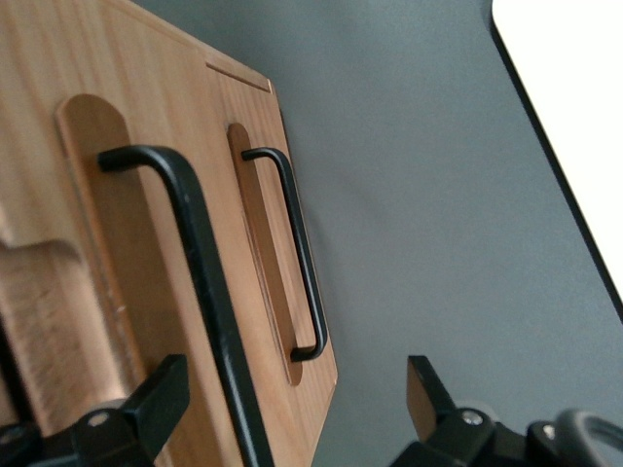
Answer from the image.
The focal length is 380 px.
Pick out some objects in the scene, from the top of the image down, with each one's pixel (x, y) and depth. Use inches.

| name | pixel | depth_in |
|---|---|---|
| white board | [567, 55] | 12.9 |
| wooden box | [96, 285] | 5.2 |

